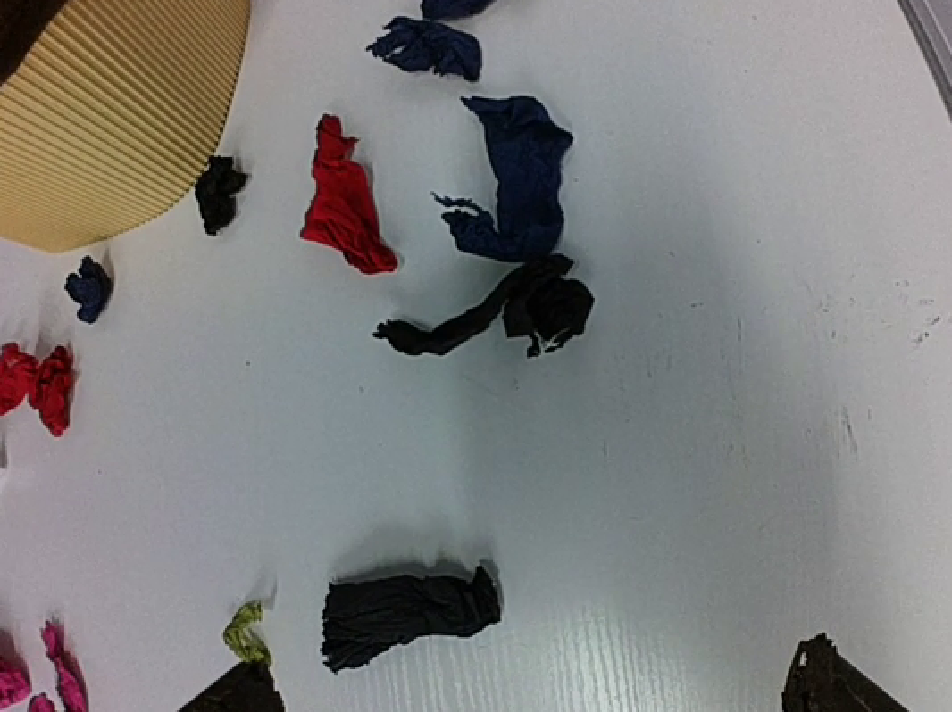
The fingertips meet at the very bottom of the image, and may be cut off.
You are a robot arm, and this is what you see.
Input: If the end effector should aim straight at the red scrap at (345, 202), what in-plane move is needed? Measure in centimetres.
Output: 9 left and 5 up
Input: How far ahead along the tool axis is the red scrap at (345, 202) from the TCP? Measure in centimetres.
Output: 22
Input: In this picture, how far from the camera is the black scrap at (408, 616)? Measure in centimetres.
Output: 24
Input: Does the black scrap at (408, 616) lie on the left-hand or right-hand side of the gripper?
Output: left
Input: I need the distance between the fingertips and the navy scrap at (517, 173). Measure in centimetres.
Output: 22
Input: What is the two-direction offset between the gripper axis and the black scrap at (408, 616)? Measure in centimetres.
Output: 5 left and 10 down
